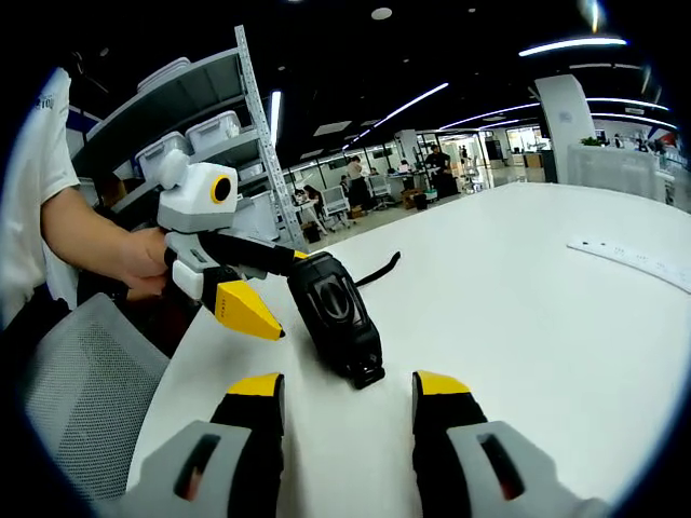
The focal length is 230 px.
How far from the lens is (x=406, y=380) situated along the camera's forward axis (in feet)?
0.466

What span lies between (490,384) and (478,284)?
0.427ft

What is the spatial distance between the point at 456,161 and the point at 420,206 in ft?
7.222

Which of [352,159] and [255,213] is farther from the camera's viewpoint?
[352,159]

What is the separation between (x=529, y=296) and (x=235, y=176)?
30.8cm

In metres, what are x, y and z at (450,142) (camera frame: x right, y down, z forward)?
(2.654, -3.236, 4.916)

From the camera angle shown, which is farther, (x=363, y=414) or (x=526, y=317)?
(x=526, y=317)

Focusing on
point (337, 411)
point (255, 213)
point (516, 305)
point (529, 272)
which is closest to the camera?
point (337, 411)

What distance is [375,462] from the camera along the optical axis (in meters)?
0.090

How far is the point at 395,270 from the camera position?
31.8cm

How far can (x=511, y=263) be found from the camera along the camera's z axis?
227mm

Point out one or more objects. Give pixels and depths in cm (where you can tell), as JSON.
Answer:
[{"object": "metal shelf rack", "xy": [252, 95], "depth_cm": 72.7}, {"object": "grey mesh chair", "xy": [76, 378]}]

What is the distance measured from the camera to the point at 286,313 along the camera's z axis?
293mm

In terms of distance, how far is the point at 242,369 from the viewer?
0.201 m

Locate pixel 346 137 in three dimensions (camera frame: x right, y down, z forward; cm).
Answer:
(-7.8, -322.1, 505.5)

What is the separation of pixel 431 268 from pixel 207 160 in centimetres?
100.1

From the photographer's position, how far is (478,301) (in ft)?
0.631

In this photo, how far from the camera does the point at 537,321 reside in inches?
5.38
